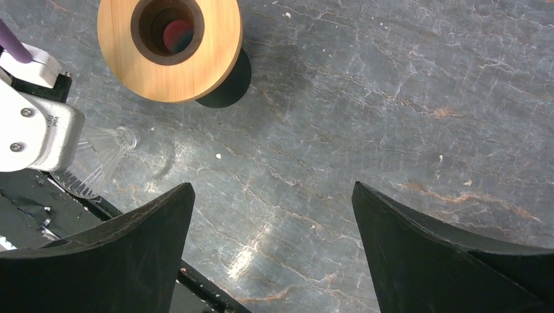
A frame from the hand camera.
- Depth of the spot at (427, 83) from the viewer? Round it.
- 35 cm
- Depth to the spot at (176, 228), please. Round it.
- 12 cm
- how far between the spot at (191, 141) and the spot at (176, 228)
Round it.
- 27 cm
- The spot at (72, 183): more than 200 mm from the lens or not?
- Yes
